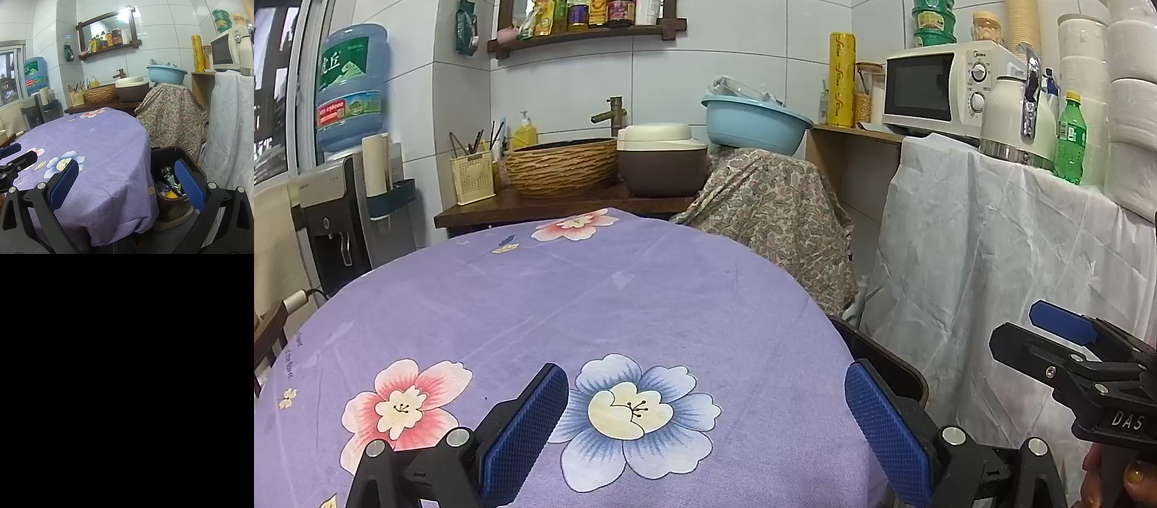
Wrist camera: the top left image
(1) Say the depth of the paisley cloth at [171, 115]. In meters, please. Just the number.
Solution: 0.836
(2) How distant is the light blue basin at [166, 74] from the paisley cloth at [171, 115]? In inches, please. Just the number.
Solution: 12.3
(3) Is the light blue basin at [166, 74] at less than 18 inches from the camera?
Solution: no
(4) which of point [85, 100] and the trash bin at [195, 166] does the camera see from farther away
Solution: point [85, 100]
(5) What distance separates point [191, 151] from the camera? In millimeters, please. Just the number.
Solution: 895
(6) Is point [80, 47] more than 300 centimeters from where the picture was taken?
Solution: no
